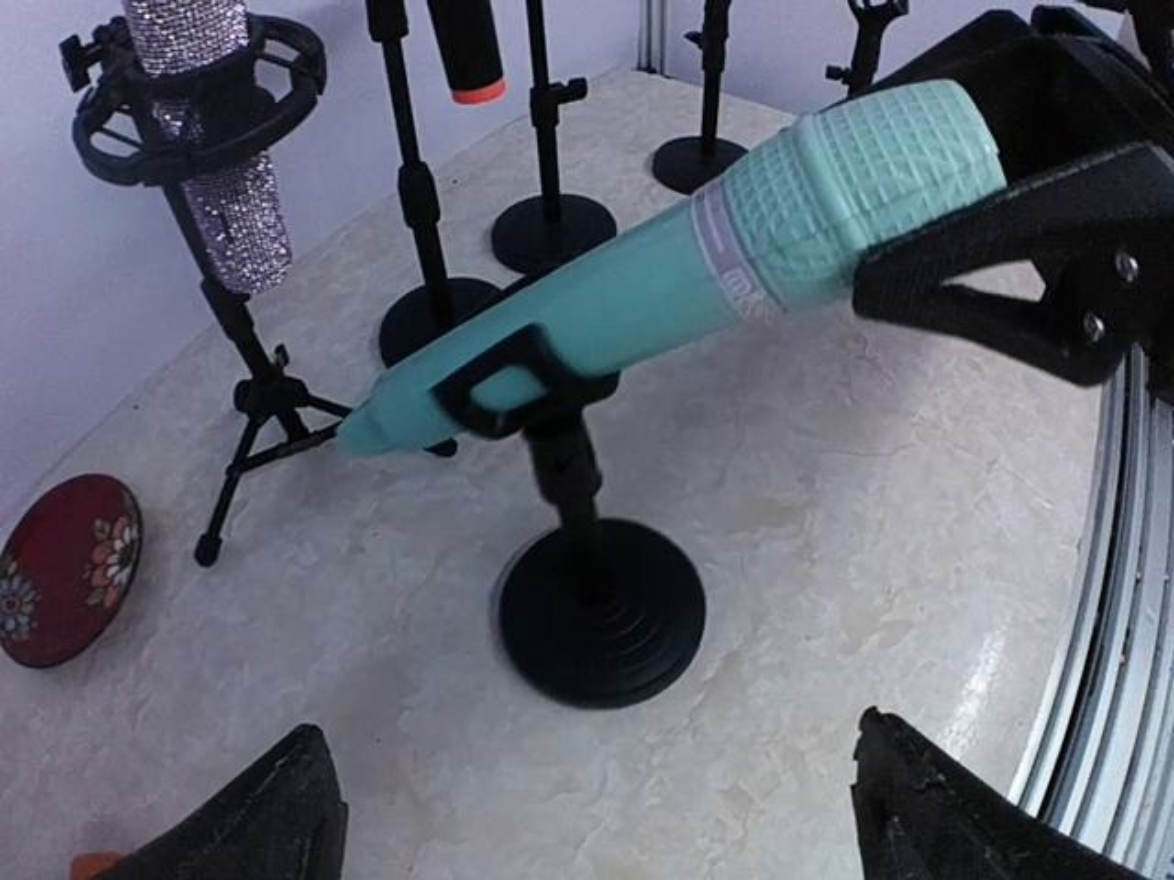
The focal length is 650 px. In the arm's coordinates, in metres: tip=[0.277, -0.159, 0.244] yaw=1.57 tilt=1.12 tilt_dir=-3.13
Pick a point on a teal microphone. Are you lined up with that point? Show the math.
Teal microphone: pixel (773, 239)
Going straight down, the gripper lands at: (615, 837)
Offset right in the picture ≈ 0.041 m
Offset up in the picture ≈ 0.094 m
Picture right, in the arm's axes = (cos(yaw), sin(yaw)) = (cos(1.57), sin(1.57)) = (0.001, 1.000)
Picture up, in the arm's axes = (-sin(yaw), cos(yaw)) = (-1.000, 0.001)
Move = offset right × picture right + offset up × picture up = 0.041 × (0.001, 1.000) + 0.094 × (-1.000, 0.001) = (-0.094, 0.041) m
Target = tip + move = (0.277, -0.159) + (-0.094, 0.041) = (0.183, -0.118) m
Length of the move = √((-0.094)² + 0.041²) = 0.103 m
Lined up (within 0.02 m)? 0.103 ≥ 0.02, so no
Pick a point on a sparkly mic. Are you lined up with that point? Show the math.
Sparkly mic: pixel (180, 35)
Going straight down, the gripper lands at: (615, 837)
Offset right in the picture ≈ -0.122 m
Offset up in the picture ≈ 0.174 m
Picture right, in the arm's axes = (cos(yaw), sin(yaw)) = (cos(1.57), sin(1.57)) = (0.001, 1.000)
Picture up, in the arm's axes = (-sin(yaw), cos(yaw)) = (-1.000, 0.001)
Move = offset right × picture right + offset up × picture up = -0.122 × (0.001, 1.000) + 0.174 × (-1.000, 0.001) = (-0.174, -0.122) m
Target = tip + move = (0.277, -0.159) + (-0.174, -0.122) = (0.103, -0.281) m
Length of the move = √((-0.174)² + (-0.122)²) = 0.213 m
Lined up (within 0.02 m)? 0.213 ≥ 0.02, so no
